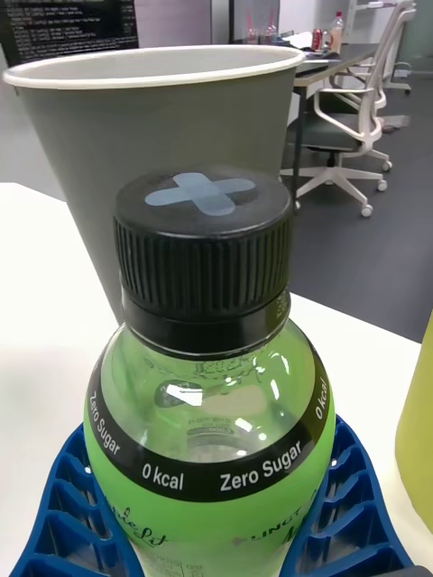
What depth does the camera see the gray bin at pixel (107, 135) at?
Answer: about 7.9 inches
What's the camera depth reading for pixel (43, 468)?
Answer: about 10.1 inches
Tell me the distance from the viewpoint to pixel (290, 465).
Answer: about 3.1 inches
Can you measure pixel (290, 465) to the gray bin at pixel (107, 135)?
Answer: about 7.6 inches
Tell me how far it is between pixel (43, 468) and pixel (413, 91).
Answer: about 219.0 inches
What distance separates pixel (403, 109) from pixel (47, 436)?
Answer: about 189.1 inches
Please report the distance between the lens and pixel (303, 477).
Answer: about 3.2 inches
